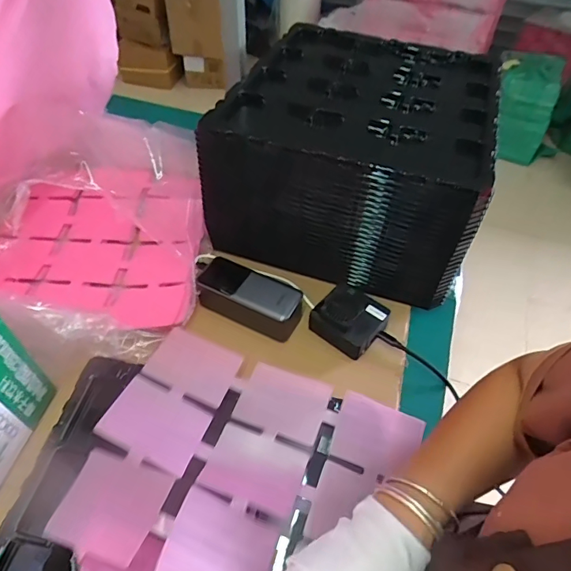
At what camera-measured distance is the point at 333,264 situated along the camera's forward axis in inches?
25.51

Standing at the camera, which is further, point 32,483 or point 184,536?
point 32,483

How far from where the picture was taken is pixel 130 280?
61.3 cm

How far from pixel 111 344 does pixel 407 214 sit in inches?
15.91

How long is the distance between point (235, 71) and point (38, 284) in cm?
43.9

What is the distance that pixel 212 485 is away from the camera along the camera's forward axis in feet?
1.319

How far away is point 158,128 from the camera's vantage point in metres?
0.671

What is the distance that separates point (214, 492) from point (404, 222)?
1.341ft

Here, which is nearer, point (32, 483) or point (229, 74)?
point (32, 483)

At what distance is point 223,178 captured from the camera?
0.564 metres

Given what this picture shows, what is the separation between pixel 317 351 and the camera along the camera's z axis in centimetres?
56.3

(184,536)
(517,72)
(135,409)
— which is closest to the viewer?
(184,536)

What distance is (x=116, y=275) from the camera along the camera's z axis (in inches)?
24.48

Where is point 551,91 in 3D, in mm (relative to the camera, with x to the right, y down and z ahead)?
(1252, -913, 2119)

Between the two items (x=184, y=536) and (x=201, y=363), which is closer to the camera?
(x=184, y=536)

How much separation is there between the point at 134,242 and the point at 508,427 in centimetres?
52.5

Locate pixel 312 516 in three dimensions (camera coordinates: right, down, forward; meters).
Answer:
(0.024, 0.205, 0.400)

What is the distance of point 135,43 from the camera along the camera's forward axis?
236.4cm

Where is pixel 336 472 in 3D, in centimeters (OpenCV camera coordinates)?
(4.9, 17.9, 43.3)

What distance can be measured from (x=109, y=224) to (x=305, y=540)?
502 mm

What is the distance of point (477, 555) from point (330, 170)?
0.373 m

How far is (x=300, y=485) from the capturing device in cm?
42.0

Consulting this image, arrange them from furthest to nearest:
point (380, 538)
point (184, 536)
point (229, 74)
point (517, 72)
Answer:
point (517, 72)
point (229, 74)
point (184, 536)
point (380, 538)
